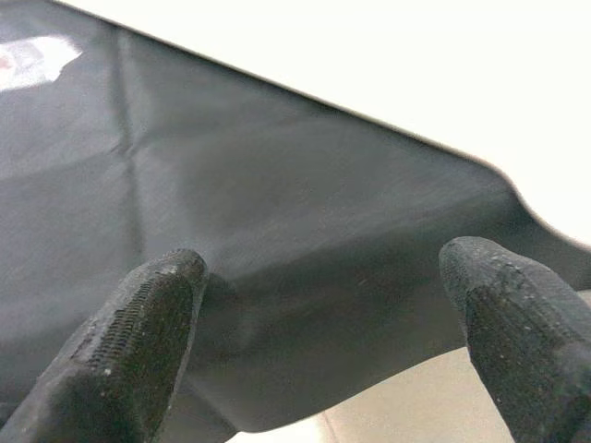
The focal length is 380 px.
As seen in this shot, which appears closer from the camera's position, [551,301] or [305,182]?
[551,301]

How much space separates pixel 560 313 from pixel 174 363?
7.2 cm

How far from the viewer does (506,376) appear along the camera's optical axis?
7.1cm

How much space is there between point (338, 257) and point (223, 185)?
0.049 m

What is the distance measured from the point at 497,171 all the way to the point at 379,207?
0.153 ft

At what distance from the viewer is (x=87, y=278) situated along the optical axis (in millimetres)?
114

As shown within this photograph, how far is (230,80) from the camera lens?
166 millimetres

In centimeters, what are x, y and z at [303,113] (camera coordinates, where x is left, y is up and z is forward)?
(-0.2, 4.4, 15.5)

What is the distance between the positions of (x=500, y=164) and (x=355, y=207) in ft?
0.180

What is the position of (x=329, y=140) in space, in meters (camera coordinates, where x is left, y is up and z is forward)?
(-0.012, 0.032, 0.148)

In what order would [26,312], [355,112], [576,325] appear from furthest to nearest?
[355,112]
[26,312]
[576,325]

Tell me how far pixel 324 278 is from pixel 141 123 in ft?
0.329

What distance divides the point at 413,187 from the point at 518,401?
2.89 inches

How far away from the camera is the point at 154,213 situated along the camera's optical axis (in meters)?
0.128

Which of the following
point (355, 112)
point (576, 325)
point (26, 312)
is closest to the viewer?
point (576, 325)

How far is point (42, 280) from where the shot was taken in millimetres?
115

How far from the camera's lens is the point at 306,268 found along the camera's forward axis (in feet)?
0.380

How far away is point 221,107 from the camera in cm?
15.9

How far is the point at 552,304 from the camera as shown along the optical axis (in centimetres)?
6.5

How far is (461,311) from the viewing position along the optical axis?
0.286ft

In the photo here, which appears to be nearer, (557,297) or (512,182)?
(557,297)

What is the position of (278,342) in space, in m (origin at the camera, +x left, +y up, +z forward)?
(0.007, -0.040, 0.124)

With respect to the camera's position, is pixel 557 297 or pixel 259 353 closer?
pixel 557 297
